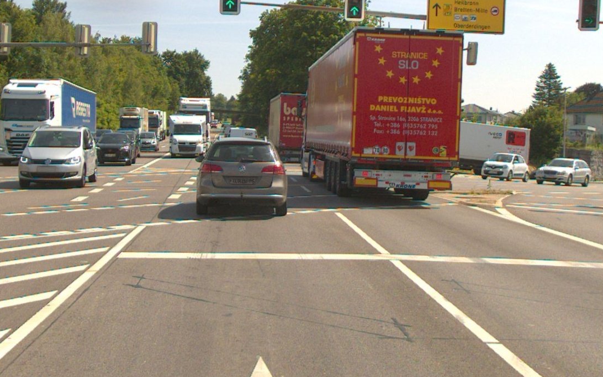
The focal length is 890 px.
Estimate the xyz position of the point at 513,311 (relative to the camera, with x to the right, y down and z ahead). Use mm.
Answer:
(1916, 1049, 8215)

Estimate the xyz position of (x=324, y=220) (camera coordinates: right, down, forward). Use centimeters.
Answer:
(42, 56, 1643)

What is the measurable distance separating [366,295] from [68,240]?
5527 mm

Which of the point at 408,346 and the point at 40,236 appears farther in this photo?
the point at 40,236

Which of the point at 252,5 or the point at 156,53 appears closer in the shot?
the point at 252,5

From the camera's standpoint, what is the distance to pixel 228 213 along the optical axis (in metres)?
17.7

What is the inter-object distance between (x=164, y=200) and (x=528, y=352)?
14748 mm

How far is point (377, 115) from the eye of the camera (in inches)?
805

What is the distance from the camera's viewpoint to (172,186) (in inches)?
1019

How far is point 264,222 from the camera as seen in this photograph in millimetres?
15857

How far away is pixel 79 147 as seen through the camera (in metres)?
25.4

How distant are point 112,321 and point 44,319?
1.95 feet

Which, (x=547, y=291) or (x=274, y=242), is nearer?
(x=547, y=291)

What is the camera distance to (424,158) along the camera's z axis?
20.6 meters

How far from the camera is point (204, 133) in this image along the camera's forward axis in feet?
184

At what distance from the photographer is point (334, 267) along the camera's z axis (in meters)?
10.8

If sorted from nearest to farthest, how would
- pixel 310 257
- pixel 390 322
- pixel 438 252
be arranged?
1. pixel 390 322
2. pixel 310 257
3. pixel 438 252

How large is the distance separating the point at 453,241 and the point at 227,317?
22.6 ft

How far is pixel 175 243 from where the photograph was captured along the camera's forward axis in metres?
12.7

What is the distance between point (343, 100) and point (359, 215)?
18.9ft

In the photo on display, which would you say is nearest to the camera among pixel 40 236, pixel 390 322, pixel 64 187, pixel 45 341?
pixel 45 341

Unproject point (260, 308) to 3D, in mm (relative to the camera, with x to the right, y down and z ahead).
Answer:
(-368, 1018, 8008)

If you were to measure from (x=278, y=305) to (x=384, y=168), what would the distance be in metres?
16.3
